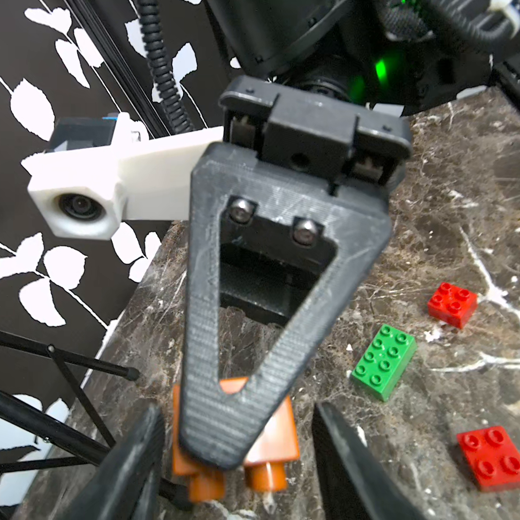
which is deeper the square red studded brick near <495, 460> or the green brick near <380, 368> the green brick
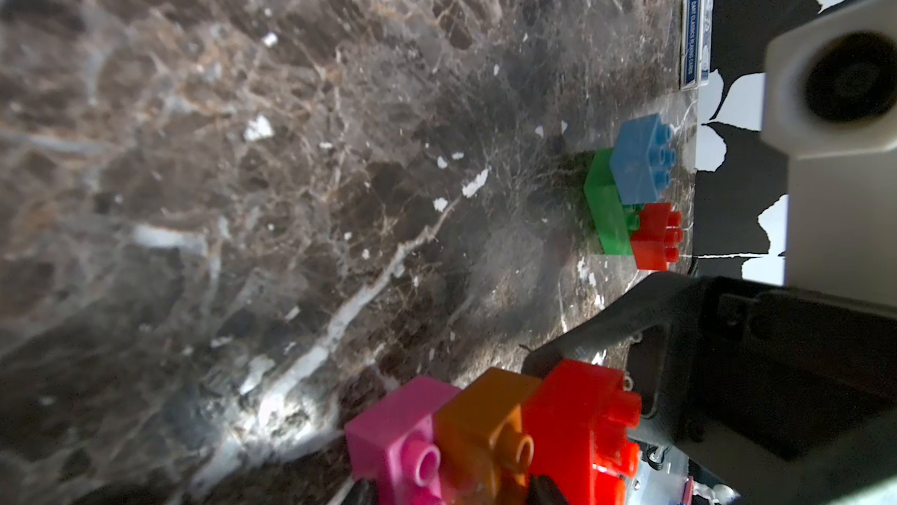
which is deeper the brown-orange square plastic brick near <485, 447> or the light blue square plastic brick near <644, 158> the light blue square plastic brick
